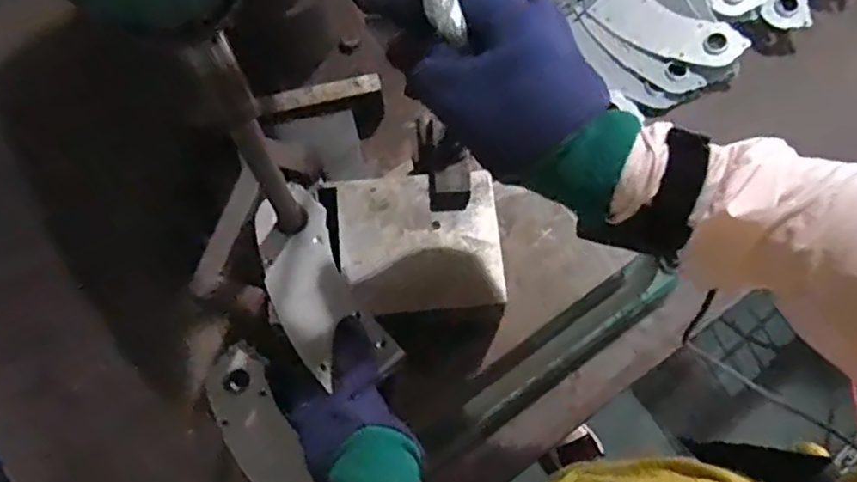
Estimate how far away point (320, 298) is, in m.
0.495
